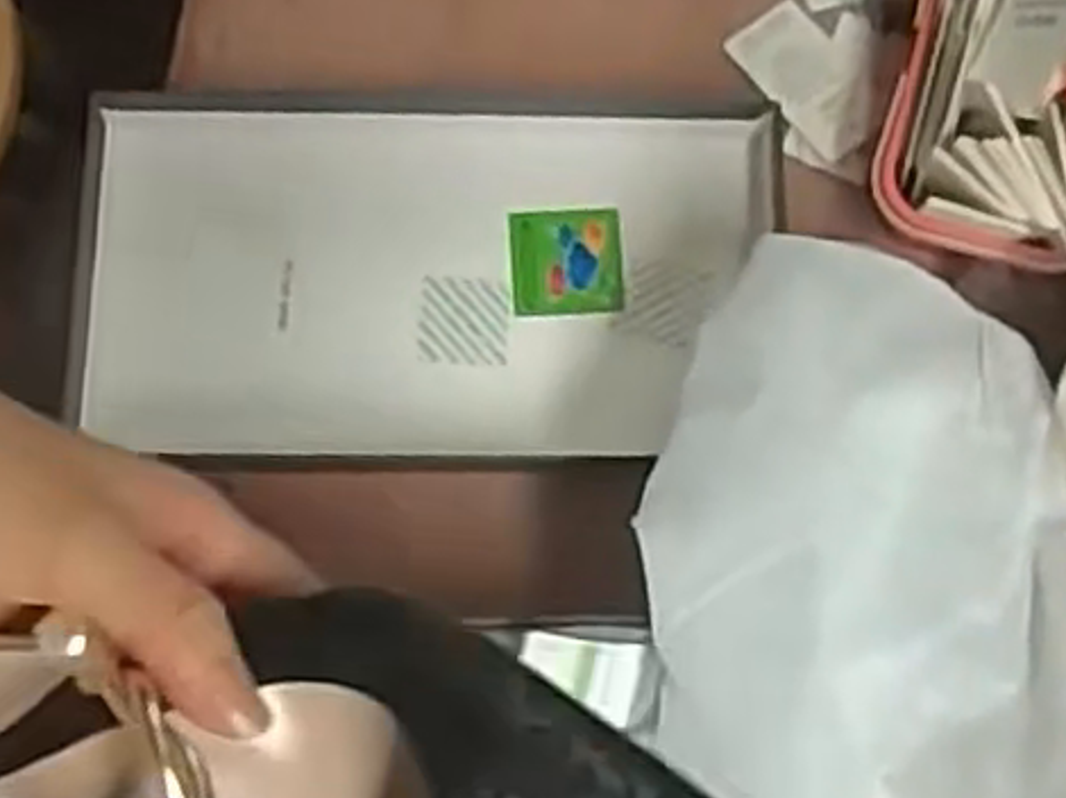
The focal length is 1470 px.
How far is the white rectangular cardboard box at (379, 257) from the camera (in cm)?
64.5
